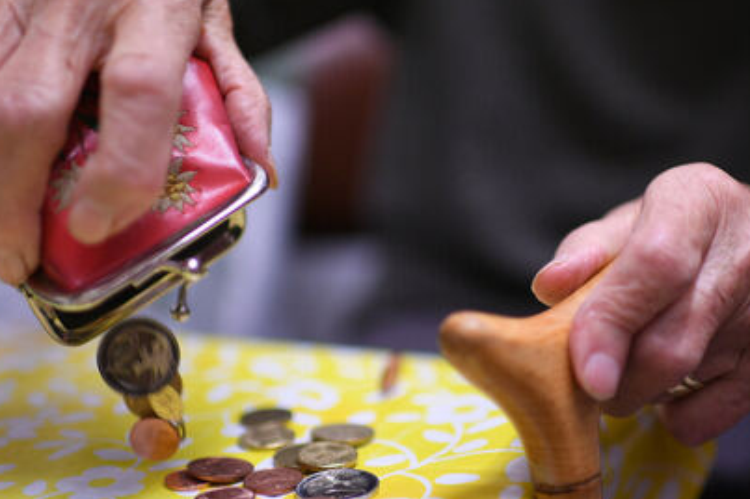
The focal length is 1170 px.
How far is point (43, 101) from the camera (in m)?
0.293
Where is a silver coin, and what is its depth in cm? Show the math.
Position in the image: (339, 485)
Opposite edges: (296, 486), (376, 483)
Apparent size = √((376 - 296)² + (486 - 483)²) = 80 px
Physical size ≈ 2.1 cm
Depth = focal length · physical size / apparent size = 1170 · 2.1 / 80 = 30.7 cm
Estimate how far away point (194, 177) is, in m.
0.307
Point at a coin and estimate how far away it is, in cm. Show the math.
Position in the image: (138, 356)
Opposite edges: (97, 365), (177, 349)
Apparent size = √((177 - 97)² + (365 - 349)²) = 82 px
Physical size ≈ 2.3 cm
Depth = focal length · physical size / apparent size = 1170 · 2.3 / 82 = 32.8 cm
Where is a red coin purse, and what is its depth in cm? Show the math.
Position in the image: (159, 233)
Opposite edges: (47, 330), (226, 110)
Apparent size = √((226 - 47)² + (330 - 110)²) = 284 px
Physical size ≈ 7.4 cm
Depth = focal length · physical size / apparent size = 1170 · 7.4 / 284 = 30.5 cm
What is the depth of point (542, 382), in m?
0.281
